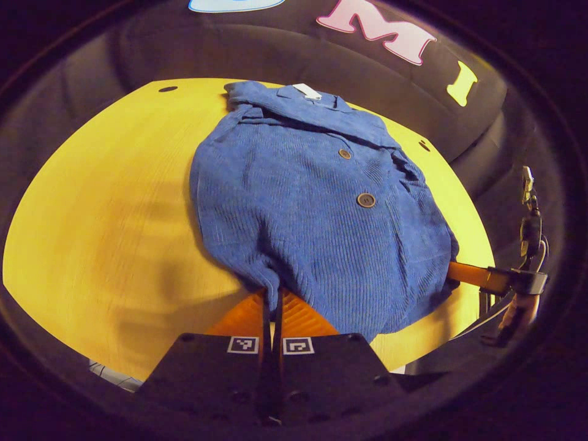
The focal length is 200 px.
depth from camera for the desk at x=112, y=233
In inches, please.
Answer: I'd say 5.5 inches.
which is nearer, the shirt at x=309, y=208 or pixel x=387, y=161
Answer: That's the shirt at x=309, y=208.
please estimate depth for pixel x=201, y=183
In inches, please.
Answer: Close to 7.3 inches.
